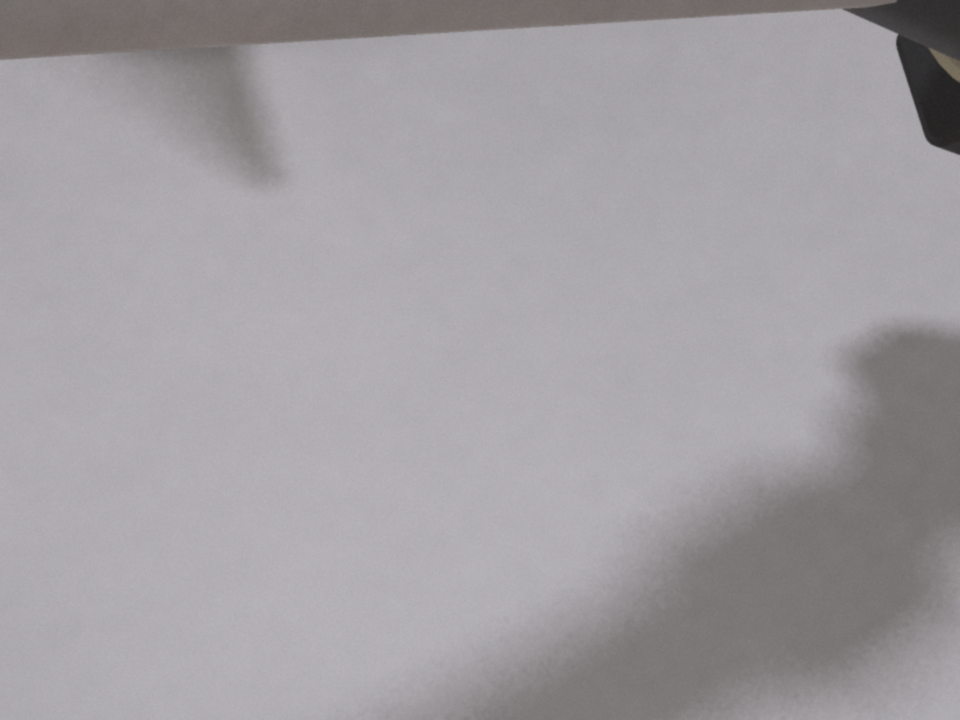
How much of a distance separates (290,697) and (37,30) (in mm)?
283

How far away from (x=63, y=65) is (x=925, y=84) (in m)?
0.428

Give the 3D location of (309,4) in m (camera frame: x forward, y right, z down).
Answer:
(0.259, -0.026, -0.054)

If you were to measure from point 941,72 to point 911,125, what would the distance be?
0.840 feet

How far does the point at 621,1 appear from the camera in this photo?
306 mm

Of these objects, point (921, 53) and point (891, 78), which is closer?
point (921, 53)

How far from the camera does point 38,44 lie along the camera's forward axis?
238mm

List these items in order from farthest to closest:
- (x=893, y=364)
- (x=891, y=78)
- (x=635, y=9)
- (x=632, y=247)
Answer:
(x=891, y=78) → (x=632, y=247) → (x=893, y=364) → (x=635, y=9)

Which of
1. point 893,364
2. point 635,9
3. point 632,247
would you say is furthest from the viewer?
point 632,247

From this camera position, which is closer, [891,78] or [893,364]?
[893,364]

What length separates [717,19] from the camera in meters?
0.833

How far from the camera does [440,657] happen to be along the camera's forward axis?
49.3 centimetres

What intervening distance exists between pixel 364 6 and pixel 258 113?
490 millimetres

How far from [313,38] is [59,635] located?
0.904 feet

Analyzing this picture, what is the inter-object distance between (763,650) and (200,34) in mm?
305

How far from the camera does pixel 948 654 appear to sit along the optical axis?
498 millimetres

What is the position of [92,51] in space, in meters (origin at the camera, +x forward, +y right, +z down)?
(0.249, -0.057, -0.046)

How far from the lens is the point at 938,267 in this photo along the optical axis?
662 mm

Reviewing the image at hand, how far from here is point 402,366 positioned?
23.75 inches

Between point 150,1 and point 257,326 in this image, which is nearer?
point 150,1

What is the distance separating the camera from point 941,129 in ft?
1.647

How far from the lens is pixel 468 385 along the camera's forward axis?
0.595 metres

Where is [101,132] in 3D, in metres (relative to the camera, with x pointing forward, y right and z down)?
(0.731, -0.164, -0.098)
